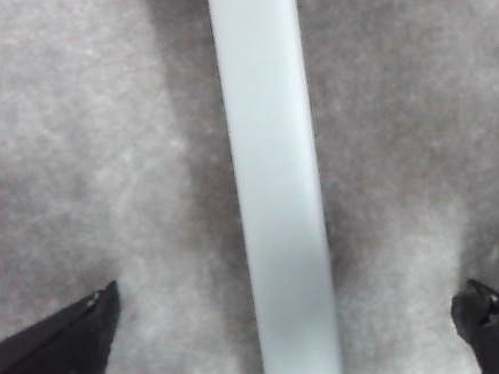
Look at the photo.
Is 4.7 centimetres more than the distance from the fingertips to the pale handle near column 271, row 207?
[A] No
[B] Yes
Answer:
B
